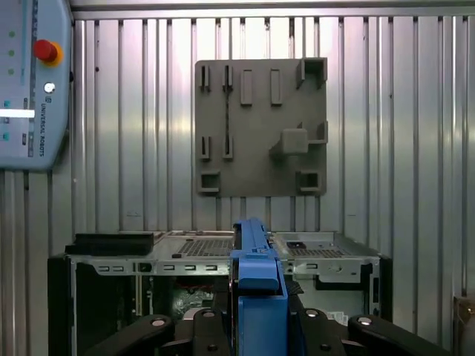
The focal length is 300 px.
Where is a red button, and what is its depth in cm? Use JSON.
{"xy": [45, 51], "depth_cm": 42.1}
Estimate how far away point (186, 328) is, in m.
0.109
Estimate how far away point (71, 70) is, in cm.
47.0
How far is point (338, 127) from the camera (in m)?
0.477
